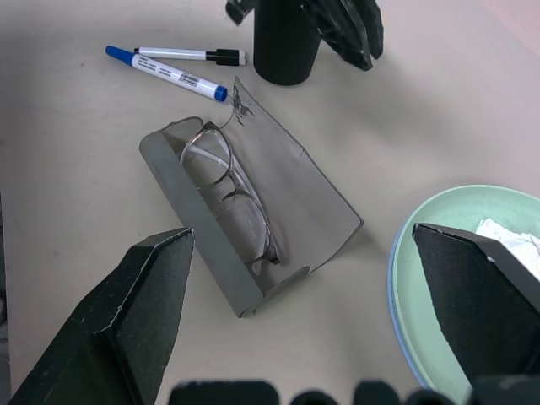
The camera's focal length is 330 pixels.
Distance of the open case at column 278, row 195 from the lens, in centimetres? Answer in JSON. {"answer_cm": 25.5}
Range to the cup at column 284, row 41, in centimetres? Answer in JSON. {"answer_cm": 27.6}
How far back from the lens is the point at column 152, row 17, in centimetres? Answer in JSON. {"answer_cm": 33.3}
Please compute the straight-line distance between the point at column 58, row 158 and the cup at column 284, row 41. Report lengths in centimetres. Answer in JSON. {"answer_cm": 20.1}
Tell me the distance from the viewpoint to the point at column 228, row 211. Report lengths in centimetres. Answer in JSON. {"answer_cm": 25.0}
